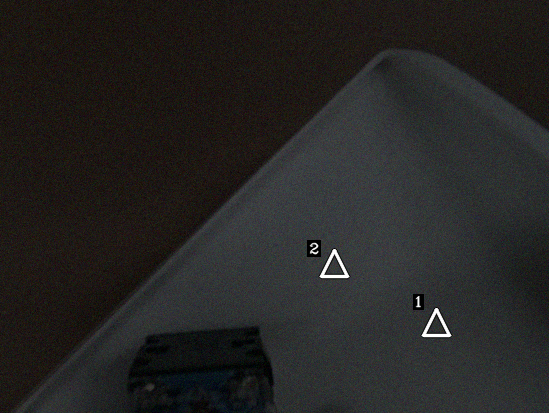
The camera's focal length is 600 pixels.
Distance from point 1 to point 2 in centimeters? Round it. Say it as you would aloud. Five centimetres.
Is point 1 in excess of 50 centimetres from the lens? No.
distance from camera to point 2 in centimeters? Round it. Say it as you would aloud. Twenty-three centimetres.
